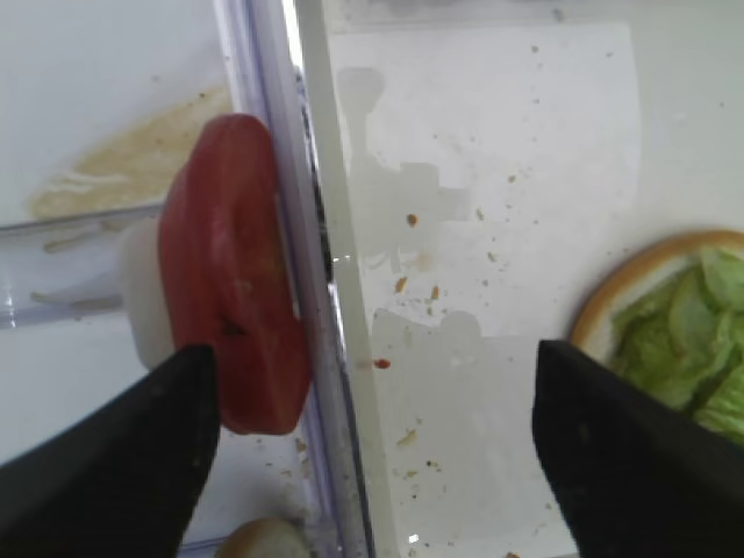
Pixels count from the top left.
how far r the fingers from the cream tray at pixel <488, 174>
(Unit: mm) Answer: 100 millimeters
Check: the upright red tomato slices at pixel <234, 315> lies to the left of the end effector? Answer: yes
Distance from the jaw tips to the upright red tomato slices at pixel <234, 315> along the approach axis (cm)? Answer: 2.2 centimeters
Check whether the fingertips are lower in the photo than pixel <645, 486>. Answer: no
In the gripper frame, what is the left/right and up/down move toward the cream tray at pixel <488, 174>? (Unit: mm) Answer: right 40 millimeters, then up 24 millimeters
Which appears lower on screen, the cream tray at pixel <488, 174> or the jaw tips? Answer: the jaw tips
